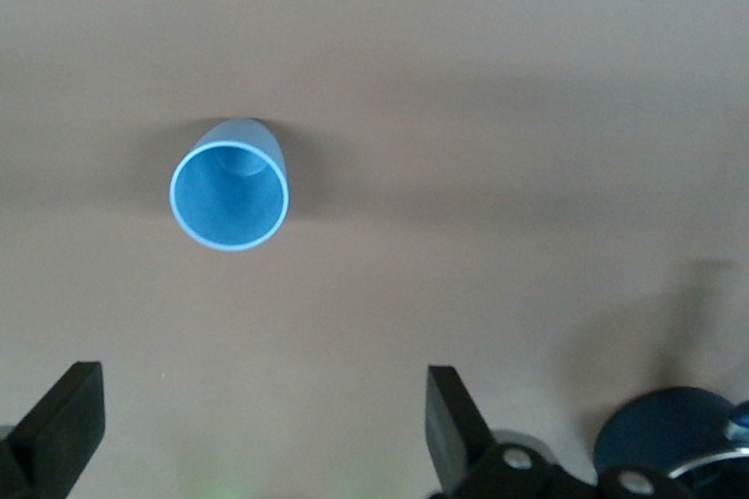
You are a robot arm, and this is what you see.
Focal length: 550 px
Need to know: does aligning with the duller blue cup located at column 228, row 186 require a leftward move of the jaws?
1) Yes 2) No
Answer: 1
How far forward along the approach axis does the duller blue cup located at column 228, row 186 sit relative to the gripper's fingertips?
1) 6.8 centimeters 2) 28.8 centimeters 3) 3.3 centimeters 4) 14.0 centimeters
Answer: 2
